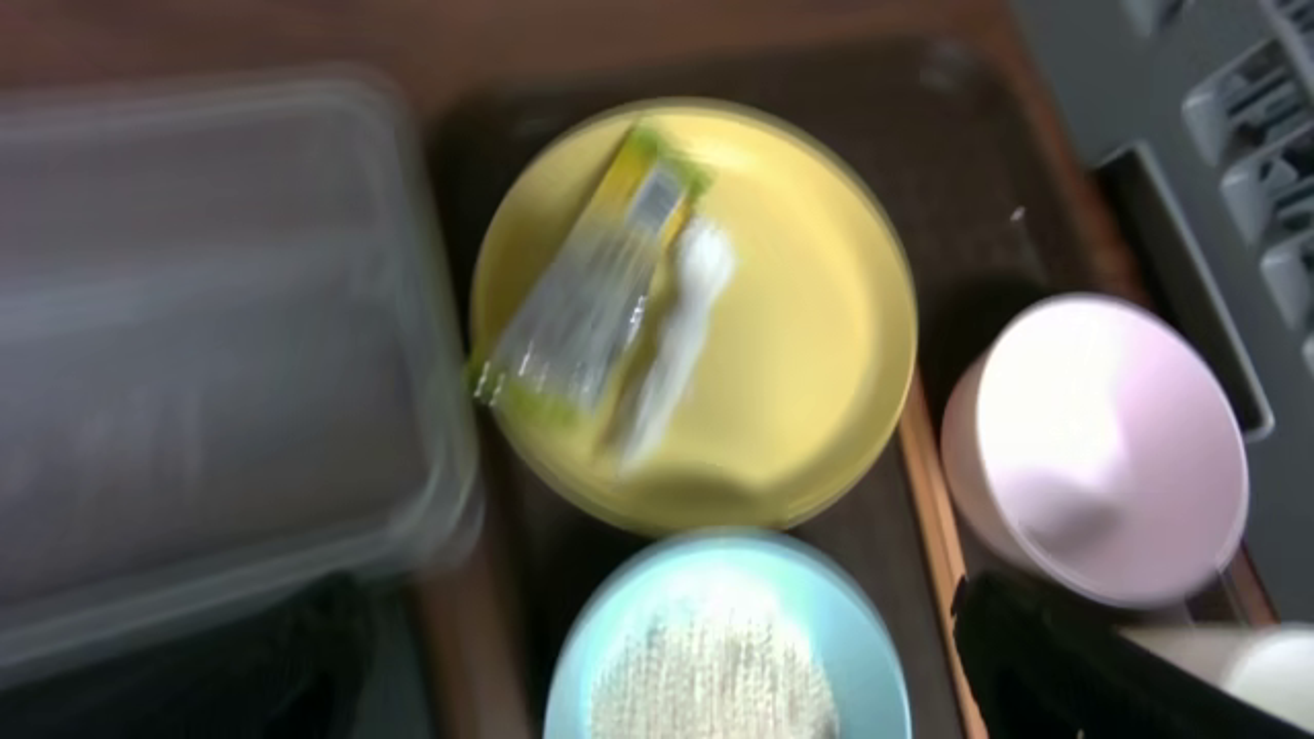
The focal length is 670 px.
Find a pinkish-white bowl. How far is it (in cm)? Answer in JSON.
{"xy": [1093, 450], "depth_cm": 30.2}
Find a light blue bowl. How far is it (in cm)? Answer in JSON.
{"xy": [764, 557], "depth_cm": 23.5}
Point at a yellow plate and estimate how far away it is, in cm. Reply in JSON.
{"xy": [787, 413], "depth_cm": 28.6}
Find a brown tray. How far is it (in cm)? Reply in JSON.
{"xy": [900, 101], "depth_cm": 34.5}
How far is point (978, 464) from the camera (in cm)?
25.2
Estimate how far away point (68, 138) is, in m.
0.27
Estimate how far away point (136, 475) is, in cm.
24.1
